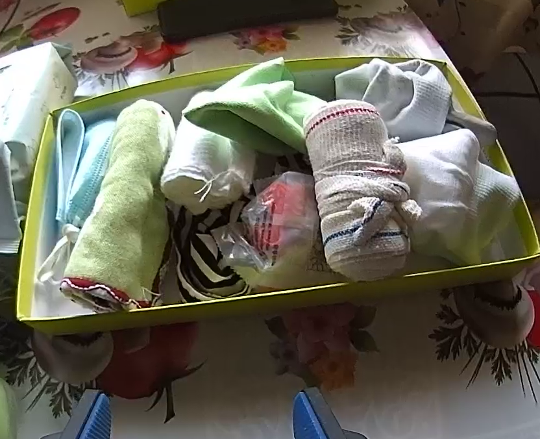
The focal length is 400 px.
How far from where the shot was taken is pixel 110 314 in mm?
170

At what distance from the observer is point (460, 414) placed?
17.5cm

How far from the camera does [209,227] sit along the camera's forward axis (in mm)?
195

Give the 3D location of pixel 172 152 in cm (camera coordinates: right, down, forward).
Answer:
(-4.8, -3.5, 19.8)

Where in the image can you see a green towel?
(122, 204)

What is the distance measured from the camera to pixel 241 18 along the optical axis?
0.326 m

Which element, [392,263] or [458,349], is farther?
[458,349]

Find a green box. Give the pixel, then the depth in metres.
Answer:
(265, 301), 0.178 metres

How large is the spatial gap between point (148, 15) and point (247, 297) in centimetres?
32.6

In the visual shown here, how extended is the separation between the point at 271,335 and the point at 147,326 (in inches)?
2.64

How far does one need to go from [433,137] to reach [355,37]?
0.176 m

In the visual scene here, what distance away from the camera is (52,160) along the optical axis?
22.7 centimetres

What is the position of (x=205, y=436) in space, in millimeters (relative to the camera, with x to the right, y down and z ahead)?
(-29, 105, 172)

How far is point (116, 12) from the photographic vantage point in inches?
14.50

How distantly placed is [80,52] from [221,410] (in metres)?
0.341

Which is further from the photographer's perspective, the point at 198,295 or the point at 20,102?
the point at 20,102

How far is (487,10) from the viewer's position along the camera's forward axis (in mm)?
366

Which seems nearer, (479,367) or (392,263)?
(392,263)

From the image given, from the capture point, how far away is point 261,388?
0.605 feet
